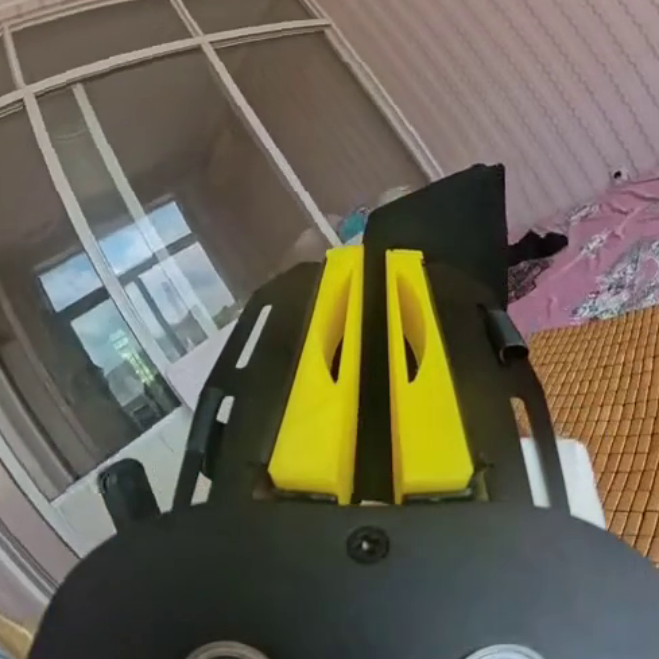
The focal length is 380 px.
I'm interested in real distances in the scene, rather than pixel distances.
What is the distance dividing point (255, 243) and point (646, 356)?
1553mm

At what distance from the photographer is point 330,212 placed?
1.92m

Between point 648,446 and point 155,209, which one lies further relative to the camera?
point 155,209

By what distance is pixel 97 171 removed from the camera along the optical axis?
1375mm

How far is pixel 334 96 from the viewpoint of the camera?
2.00 meters

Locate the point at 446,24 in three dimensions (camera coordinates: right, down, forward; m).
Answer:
(0.613, -1.618, 1.526)

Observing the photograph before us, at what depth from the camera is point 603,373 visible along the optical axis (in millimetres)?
719

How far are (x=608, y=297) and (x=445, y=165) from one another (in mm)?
1574

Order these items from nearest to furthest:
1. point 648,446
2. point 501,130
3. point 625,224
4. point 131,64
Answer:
point 648,446 < point 625,224 < point 131,64 < point 501,130

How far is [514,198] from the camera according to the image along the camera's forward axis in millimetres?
1938

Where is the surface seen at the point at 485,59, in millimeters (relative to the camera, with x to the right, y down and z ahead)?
(814, -1390, 1530)

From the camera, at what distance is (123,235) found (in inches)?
56.27

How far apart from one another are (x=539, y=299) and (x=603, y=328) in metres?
0.39

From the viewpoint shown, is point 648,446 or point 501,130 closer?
point 648,446

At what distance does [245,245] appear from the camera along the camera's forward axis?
169.0cm

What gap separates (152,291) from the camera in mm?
1482

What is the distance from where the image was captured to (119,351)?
56.45 inches

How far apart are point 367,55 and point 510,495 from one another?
262.3cm

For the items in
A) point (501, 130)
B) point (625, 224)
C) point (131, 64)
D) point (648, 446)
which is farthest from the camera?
point (501, 130)

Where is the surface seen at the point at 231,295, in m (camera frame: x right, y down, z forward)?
(-0.432, -0.137, 1.637)

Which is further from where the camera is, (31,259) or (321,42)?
(321,42)

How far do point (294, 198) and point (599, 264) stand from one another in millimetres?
1398

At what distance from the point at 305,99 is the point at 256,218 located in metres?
0.83
